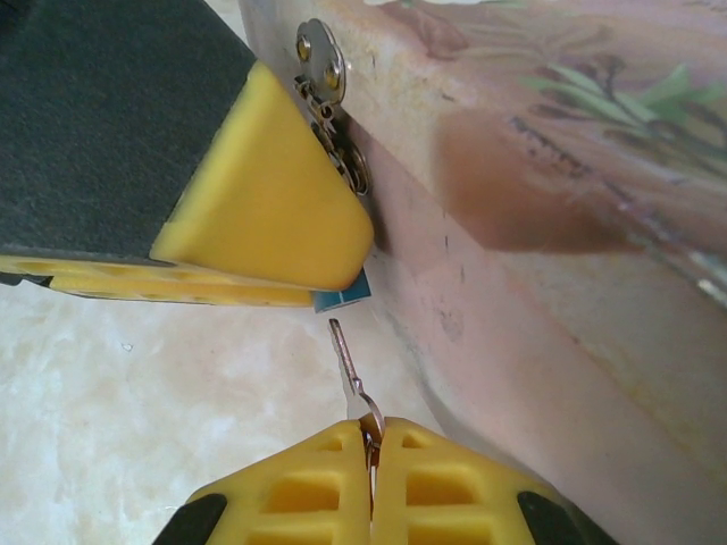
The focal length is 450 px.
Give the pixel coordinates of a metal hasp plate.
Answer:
(323, 55)

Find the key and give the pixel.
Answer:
[345,357]

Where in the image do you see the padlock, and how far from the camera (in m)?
[343,298], 0.100 m

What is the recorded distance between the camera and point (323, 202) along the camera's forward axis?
0.275 ft

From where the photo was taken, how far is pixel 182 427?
0.19 meters

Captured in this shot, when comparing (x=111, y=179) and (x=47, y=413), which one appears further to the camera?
(x=47, y=413)

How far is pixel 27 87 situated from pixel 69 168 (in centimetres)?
1.2

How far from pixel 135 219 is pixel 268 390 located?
134 millimetres

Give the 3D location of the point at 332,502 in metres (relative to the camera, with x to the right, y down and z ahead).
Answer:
(-0.005, 0.036, 0.071)

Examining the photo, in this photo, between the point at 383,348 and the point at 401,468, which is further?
the point at 383,348

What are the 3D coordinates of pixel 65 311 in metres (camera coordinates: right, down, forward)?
(-0.161, 0.019, 0.238)

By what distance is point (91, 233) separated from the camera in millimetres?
63

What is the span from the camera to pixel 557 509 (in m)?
0.06

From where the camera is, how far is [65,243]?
6.2 cm

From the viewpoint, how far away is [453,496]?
0.07m

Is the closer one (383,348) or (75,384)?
(383,348)

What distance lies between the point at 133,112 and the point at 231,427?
14.6cm

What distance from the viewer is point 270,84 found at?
7.3 cm

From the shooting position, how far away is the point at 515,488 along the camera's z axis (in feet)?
0.21
